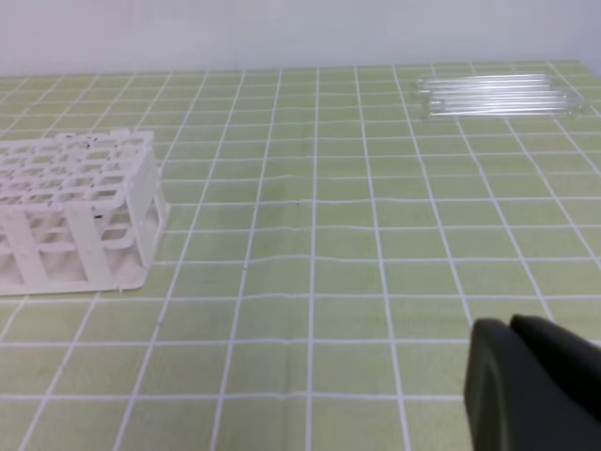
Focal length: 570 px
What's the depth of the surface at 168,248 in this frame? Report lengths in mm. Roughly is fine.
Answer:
approximately 416 mm
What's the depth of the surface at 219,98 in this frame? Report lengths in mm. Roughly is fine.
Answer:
approximately 661 mm
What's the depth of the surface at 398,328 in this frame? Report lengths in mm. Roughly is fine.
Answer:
approximately 339 mm
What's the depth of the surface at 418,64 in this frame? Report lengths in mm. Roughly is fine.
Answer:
approximately 728 mm
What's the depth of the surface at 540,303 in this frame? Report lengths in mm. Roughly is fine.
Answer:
approximately 353 mm
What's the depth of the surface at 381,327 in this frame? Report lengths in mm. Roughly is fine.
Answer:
approximately 341 mm
